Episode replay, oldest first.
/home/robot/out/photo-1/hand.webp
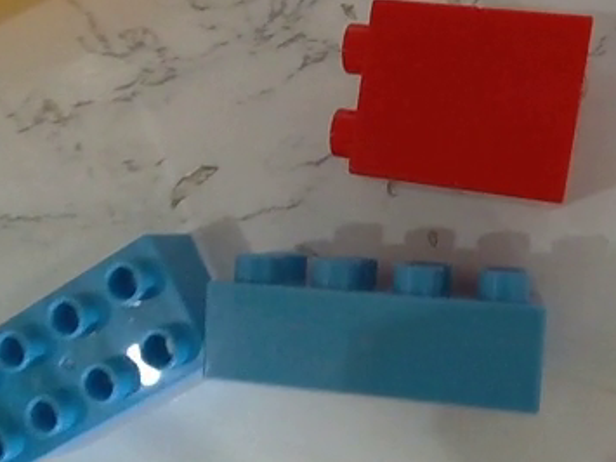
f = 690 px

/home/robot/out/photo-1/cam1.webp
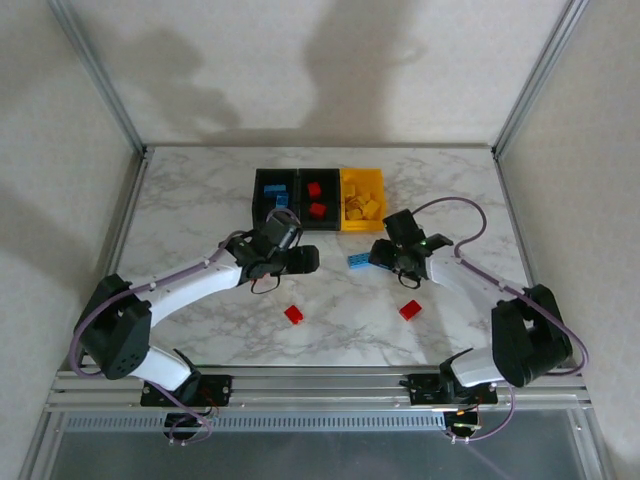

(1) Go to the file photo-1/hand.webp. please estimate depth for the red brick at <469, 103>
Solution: 11.8 cm
